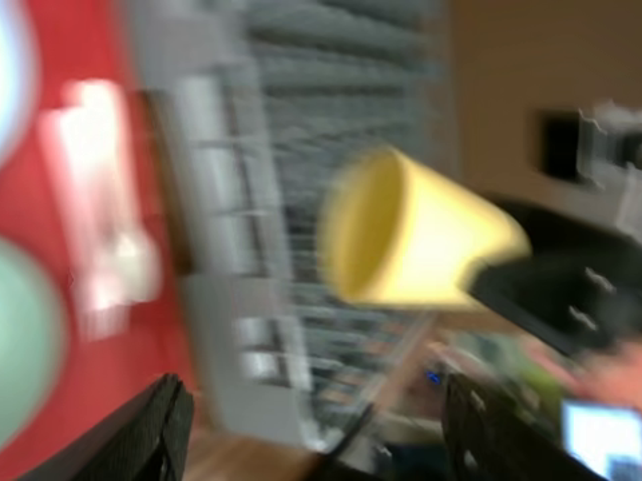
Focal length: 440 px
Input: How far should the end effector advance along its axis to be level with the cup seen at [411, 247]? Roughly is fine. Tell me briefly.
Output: 4 inches or so.
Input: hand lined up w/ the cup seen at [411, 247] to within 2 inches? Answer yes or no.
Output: yes
